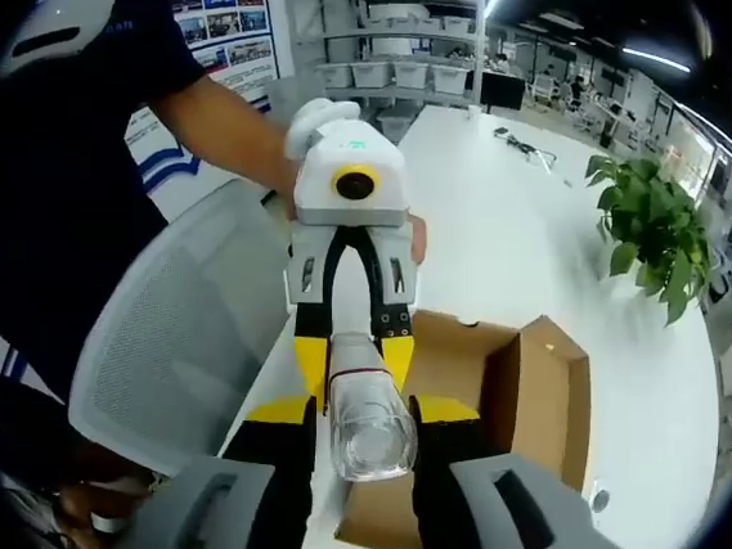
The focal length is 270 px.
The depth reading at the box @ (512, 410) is 251 mm.
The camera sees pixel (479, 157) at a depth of 829 mm.
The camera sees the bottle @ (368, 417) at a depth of 79 mm.
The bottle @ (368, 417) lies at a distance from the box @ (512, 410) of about 265 mm.
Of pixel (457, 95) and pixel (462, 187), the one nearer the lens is pixel (462, 187).
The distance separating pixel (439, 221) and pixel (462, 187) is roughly 186 mm.
